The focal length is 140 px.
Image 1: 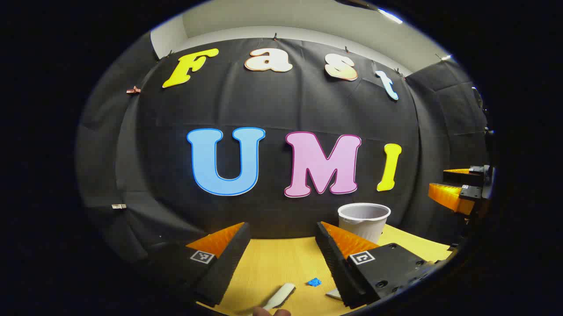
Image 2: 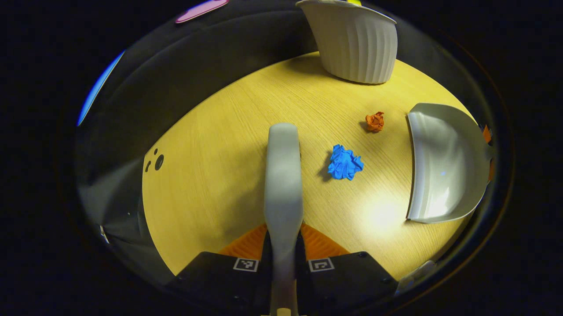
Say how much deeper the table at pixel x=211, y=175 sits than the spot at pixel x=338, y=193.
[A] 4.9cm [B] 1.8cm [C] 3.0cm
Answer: [A]
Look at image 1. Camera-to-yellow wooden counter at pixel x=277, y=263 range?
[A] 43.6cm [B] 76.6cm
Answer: [A]
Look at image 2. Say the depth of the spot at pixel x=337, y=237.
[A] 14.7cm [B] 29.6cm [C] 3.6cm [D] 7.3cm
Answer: [A]
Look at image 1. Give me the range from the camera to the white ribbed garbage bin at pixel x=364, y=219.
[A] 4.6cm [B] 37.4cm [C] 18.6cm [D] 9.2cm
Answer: [B]
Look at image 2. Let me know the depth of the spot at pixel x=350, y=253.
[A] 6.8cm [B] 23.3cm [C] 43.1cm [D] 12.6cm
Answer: [A]
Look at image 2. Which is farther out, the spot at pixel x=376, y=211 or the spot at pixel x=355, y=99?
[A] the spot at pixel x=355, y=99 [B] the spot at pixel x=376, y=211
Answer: [A]
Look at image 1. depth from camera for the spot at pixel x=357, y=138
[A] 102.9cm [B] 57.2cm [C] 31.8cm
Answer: [B]
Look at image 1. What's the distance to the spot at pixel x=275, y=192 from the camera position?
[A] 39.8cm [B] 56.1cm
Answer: [B]
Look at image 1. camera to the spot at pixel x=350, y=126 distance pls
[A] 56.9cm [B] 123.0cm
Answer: [A]
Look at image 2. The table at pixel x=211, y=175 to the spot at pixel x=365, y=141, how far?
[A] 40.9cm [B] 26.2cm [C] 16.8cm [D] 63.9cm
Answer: [B]
